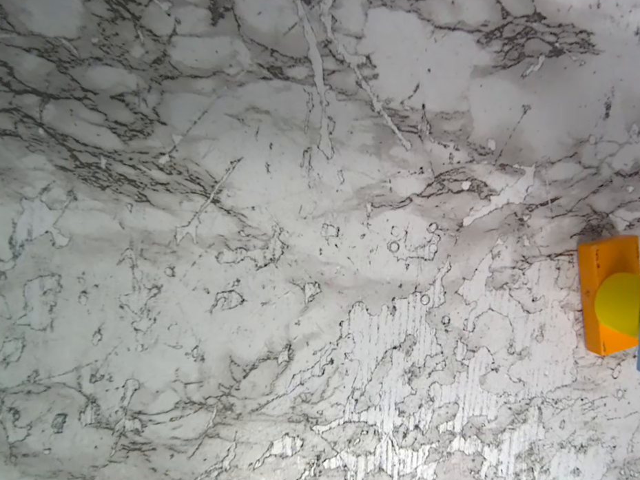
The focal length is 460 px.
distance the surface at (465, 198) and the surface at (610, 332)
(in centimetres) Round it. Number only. 10
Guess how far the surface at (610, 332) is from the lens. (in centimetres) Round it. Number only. 23
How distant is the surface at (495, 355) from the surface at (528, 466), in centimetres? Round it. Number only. 7
